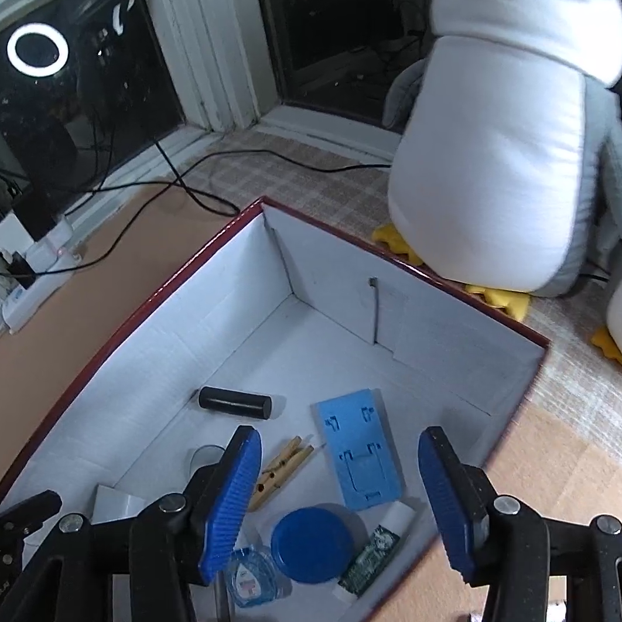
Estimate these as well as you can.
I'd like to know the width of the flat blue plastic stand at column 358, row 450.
3.8cm
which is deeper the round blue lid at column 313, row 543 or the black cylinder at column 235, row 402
The black cylinder
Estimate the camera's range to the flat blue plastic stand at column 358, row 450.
22.3cm
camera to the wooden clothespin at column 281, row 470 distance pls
21.7cm
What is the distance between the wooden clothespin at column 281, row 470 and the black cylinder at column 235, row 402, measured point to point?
5.8cm
